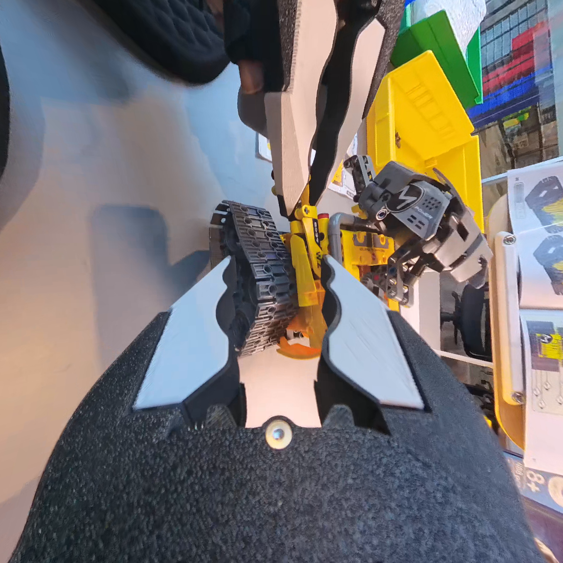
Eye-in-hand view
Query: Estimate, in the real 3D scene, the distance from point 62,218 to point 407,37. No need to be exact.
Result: Around 61 centimetres.
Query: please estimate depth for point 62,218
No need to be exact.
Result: Around 15 centimetres.
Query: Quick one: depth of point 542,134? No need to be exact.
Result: Around 330 centimetres.
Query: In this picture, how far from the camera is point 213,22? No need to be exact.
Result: Around 21 centimetres.
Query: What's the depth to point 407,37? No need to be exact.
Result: Around 43 centimetres.
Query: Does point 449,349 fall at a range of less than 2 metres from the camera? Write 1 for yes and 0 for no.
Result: 0
